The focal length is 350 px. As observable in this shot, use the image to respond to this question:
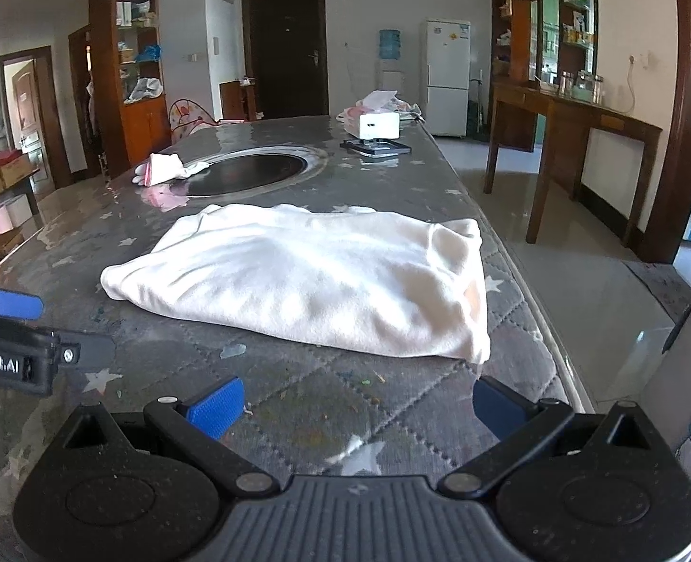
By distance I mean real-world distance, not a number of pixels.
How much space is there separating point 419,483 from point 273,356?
0.16 meters

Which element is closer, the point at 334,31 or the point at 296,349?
the point at 296,349

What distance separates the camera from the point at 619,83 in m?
1.44

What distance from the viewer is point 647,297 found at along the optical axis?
126.7cm

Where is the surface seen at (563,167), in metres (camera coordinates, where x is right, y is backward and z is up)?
(1.733, -2.340, 0.922)

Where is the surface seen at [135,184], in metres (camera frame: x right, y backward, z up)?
(-0.393, -0.560, 0.183)

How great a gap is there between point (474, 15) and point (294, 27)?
2224 mm

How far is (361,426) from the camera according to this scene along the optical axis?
16.3 centimetres

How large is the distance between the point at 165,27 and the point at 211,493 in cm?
435.2

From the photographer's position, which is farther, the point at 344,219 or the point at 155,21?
the point at 155,21

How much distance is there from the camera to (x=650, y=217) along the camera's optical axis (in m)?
1.41

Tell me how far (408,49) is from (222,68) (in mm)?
2180

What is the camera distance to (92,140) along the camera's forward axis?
3100 mm

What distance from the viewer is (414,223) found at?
283mm

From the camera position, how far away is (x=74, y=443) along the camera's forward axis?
0.06 meters

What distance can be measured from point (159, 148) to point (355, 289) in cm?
393.5

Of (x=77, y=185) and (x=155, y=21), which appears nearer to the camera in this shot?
(x=155, y=21)

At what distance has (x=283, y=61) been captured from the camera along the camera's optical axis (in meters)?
3.85

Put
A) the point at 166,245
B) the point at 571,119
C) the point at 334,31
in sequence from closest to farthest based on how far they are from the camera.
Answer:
1. the point at 166,245
2. the point at 571,119
3. the point at 334,31

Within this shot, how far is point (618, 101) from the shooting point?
151.0 centimetres

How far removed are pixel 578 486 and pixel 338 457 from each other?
12.2cm

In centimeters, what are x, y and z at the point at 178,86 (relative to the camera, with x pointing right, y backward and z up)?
(-183.3, -313.4, 213.1)

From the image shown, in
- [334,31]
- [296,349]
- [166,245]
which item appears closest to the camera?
[296,349]
